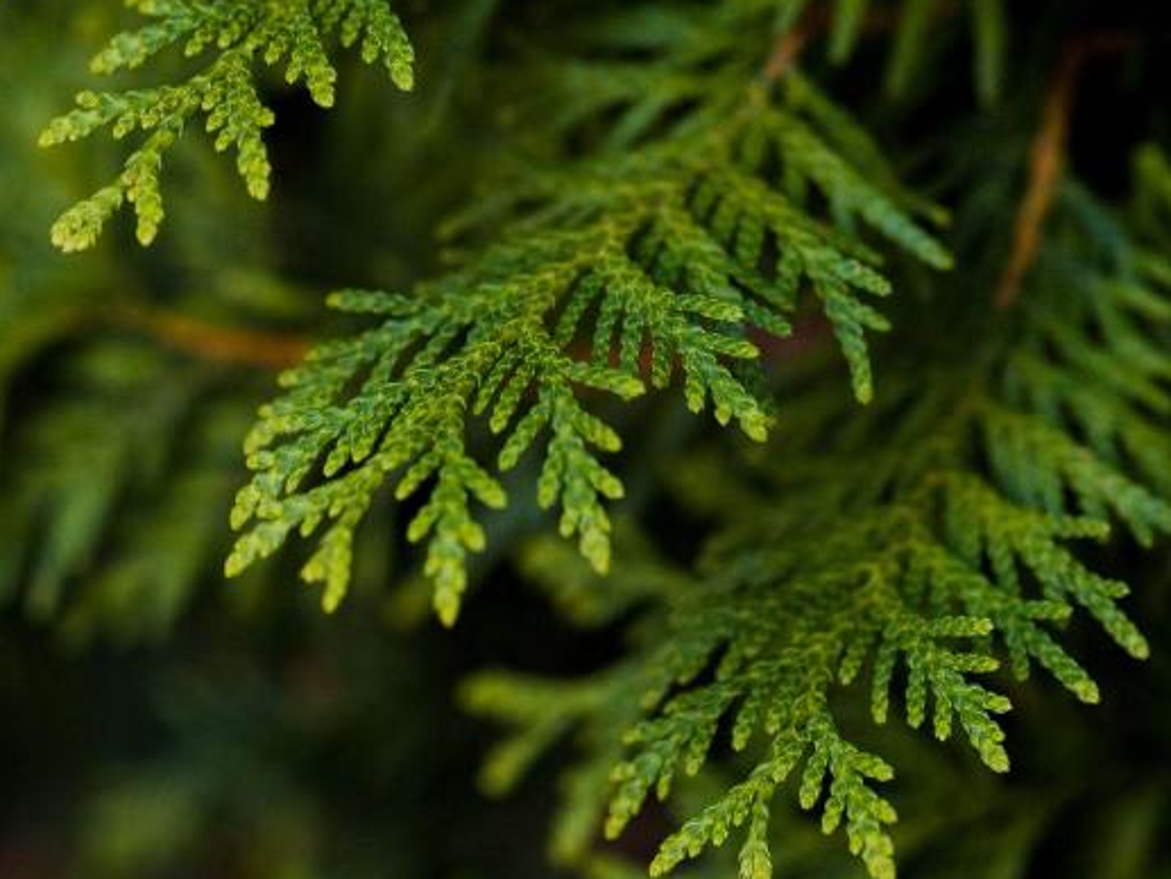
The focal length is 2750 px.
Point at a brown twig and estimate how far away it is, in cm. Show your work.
Pixel: (1049, 157)
Edge pixels: (1002, 304), (1090, 35)
Size in the image = √((1090 - 1002)² + (304 - 35)²) = 283 px
Actual size ≈ 3.8 cm
Depth = focal length · actual size / size in the image = 2750 · 3.8 / 283 = 36.9 cm
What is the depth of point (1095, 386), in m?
0.35
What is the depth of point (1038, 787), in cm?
40.5
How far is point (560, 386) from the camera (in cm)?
29.5
